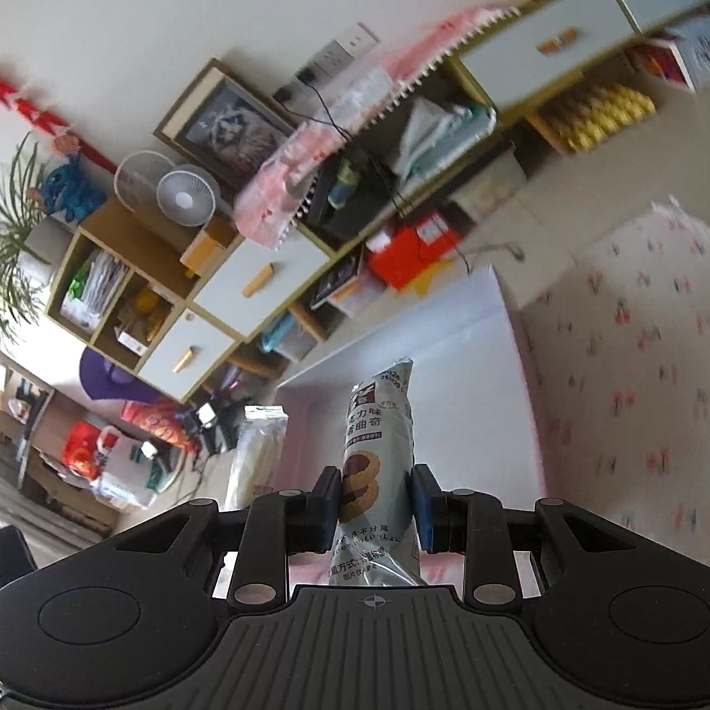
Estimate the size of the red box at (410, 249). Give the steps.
Physical size ≈ 22.6 cm
Opposite edges: (378, 276), (446, 221)
Apparent size = sqrt((446 - 378)^2 + (276 - 221)^2) = 87 px
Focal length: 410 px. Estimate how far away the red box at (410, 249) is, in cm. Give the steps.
Depth = focal length * physical size / apparent size = 410 * 22.6 / 87 = 106.5 cm
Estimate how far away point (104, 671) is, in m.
0.033
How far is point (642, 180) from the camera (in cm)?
66.2
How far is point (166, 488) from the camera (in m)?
1.634
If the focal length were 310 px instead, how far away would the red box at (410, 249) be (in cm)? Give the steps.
Depth = focal length * physical size / apparent size = 310 * 22.6 / 87 = 80.5 cm
